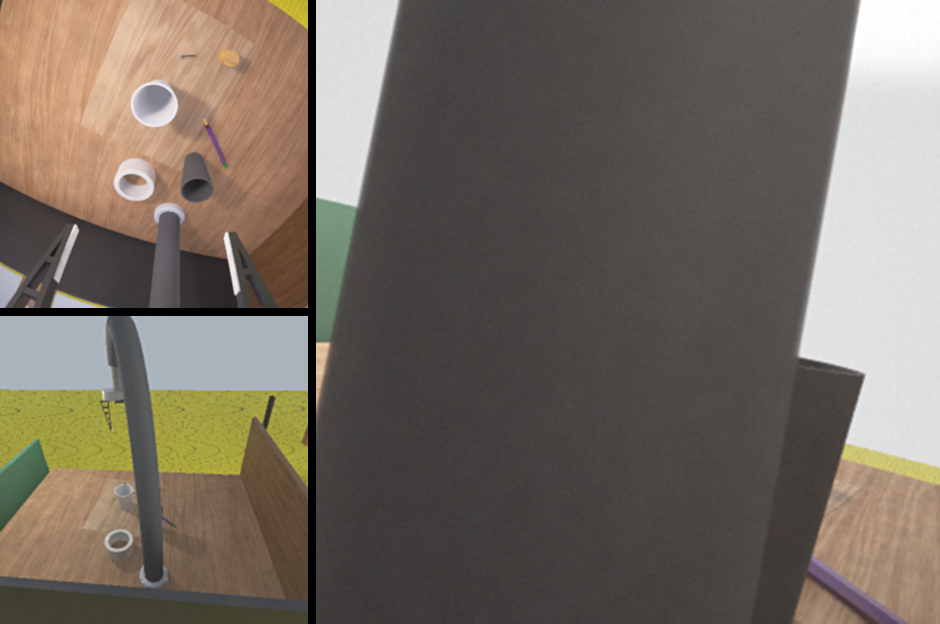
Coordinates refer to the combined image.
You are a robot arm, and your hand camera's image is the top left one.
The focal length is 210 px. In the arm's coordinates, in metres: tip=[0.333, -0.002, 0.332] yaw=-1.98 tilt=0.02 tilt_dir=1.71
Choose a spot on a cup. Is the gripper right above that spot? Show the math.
Cup: pixel (154, 104)
Spot straight below the gripper: (170, 90)
Error right in the image ≈ -0.034 m
Error up in the image ≈ -0.039 m
Image right, in the arm's axes = (cos(yaw), sin(yaw)) = (cos(-1.98), sin(-1.98)) = (-0.398, -0.917)
Image up, in the arm's axes = (-sin(yaw), cos(yaw)) = (0.917, -0.398)
Move = error right * image right + error up * image up = -0.034 * (-0.398, -0.917) + (-0.039) * (0.917, -0.398) = (-0.022, 0.047) m
Goal = tip + move = (0.333, -0.002) + (-0.022, 0.047) = (0.311, 0.045) m
Length of the move = sqrt((-0.022)^2 + 0.047^2) = 0.052 m
Lined up (within 0.02 m)? 0.052 >= 0.02, so no
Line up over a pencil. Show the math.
Pencil: pixel (215, 144)
Spot straight below the gripper: (170, 90)
Error right in the image ≈ 0.107 m
Error up in the image ≈ -0.128 m
Image right, in the arm's axes = (cos(yaw), sin(yaw)) = (cos(-1.98), sin(-1.98)) = (-0.398, -0.917)
Image up, in the arm's axes = (-sin(yaw), cos(yaw)) = (0.917, -0.398)
Move = error right * image right + error up * image up = 0.107 * (-0.398, -0.917) + (-0.128) * (0.917, -0.398) = (-0.160, -0.047) m
Goal = tip + move = (0.333, -0.002) + (-0.160, -0.047) = (0.173, -0.049) m
Length of the move = sqrt((-0.160)^2 + (-0.047)^2) = 0.167 m
Lined up before moving (within 0.02 m)? 0.167 >= 0.02, so no
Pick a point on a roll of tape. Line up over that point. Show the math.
Roll of tape: pixel (131, 188)
Spot straight below the gripper: (170, 90)
Error right in the image ≈ -0.097 m
Error up in the image ≈ -0.268 m
Image right, in the arm's axes = (cos(yaw), sin(yaw)) = (cos(-1.98), sin(-1.98)) = (-0.398, -0.917)
Image up, in the arm's axes = (-sin(yaw), cos(yaw)) = (0.917, -0.398)
Move = error right * image right + error up * image up = -0.097 * (-0.398, -0.917) + (-0.268) * (0.917, -0.398) = (-0.207, 0.196) m
Goal = tip + move = (0.333, -0.002) + (-0.207, 0.196) = (0.126, 0.194) m
Length of the move = sqrt((-0.207)^2 + 0.196^2) = 0.285 m
Lined up before moving (within 0.02 m)? 0.285 >= 0.02, so no
